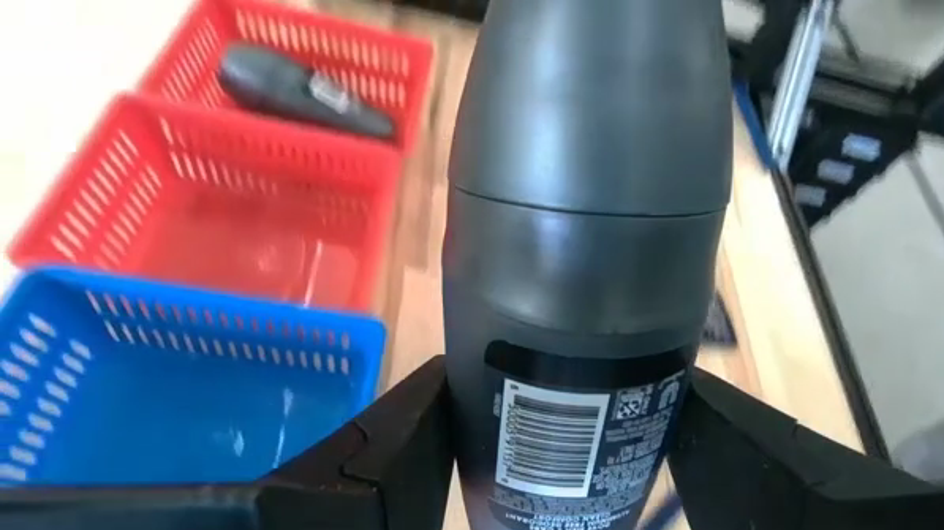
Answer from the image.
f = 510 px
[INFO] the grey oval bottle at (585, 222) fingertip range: 5.3 cm.
